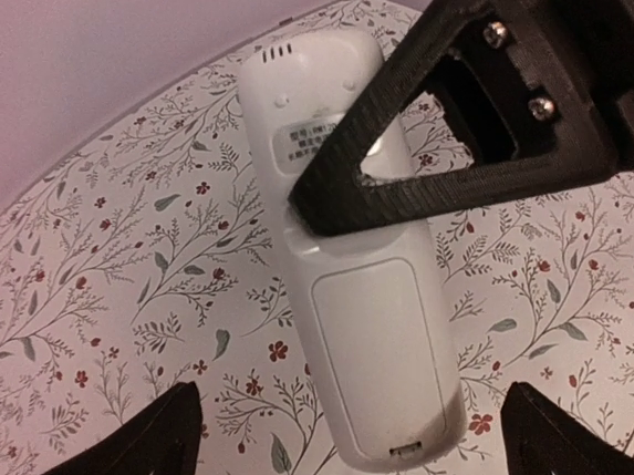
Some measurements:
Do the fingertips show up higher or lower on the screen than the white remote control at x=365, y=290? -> lower
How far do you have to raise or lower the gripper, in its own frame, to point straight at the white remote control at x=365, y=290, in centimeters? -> up: 2.8
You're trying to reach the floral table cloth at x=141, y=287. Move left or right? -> left
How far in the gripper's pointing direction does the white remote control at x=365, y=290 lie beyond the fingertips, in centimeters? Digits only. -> 1.8
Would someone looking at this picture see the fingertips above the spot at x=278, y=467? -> yes
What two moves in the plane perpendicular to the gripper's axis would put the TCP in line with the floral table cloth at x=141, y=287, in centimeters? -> left: 20.4 and down: 11.1
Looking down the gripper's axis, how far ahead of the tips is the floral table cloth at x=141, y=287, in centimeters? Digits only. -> 20.1
